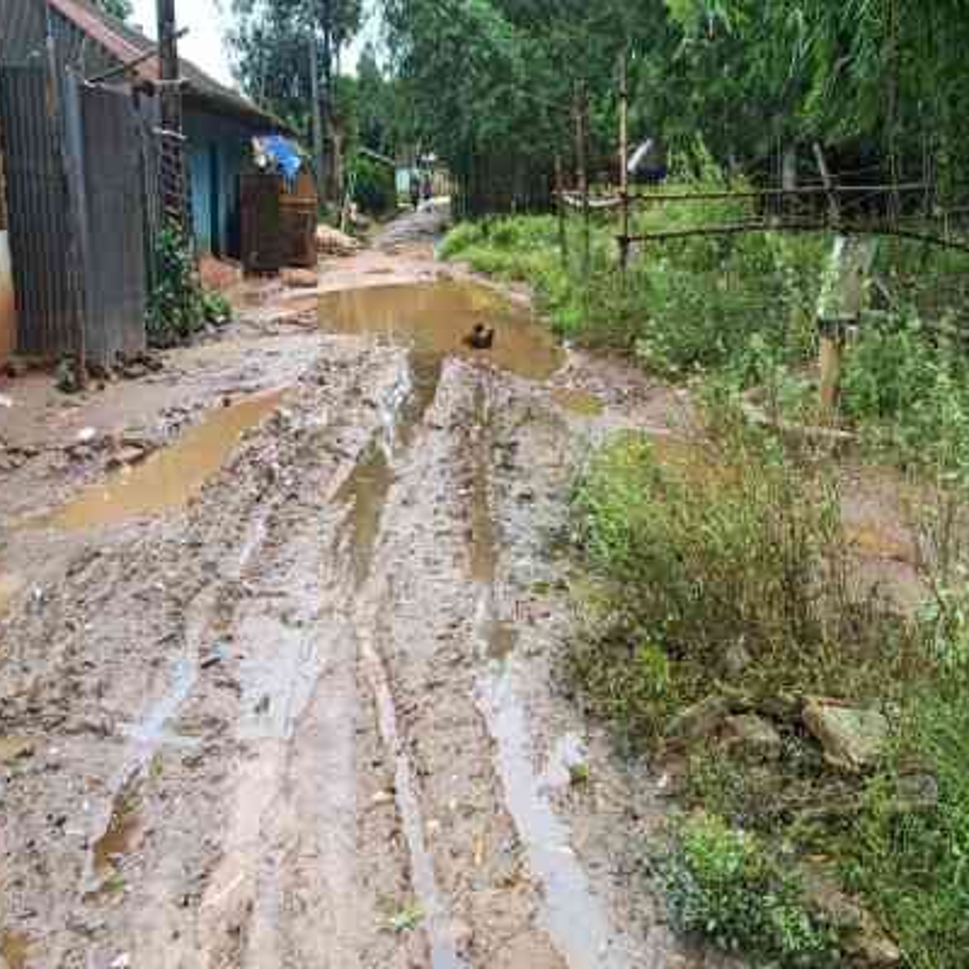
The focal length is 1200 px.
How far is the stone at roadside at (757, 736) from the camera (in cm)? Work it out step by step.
Endpoints: (725, 722), (782, 745)
Physical size ≈ 18.9 cm
Apparent size = √((782 - 725)² + (745 - 722)²) = 61 px
Distance from the camera = focal length × physical size / apparent size = 1200 × 18.9 / 61 = 371.8 cm
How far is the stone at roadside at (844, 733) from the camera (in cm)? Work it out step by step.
Endpoints: (804, 724), (889, 724)
Physical size ≈ 24.5 cm
Apparent size = 889 - 804 = 85 px
Distance from the camera = focal length × physical size / apparent size = 1200 × 24.5 / 85 = 345.9 cm
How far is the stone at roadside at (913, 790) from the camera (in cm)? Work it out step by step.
Endpoints: (893, 794), (939, 794)
Physical size ≈ 11.9 cm
Apparent size = 939 - 893 = 46 px
Distance from the camera = focal length × physical size / apparent size = 1200 × 11.9 / 46 = 310.4 cm
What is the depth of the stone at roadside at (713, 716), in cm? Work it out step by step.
Endpoints: (669, 734), (743, 697)
Physical size ≈ 26.1 cm
Apparent size = √((743 - 669)² + (734 - 697)²) = 83 px
Distance from the camera = focal length × physical size / apparent size = 1200 × 26.1 / 83 = 377.3 cm
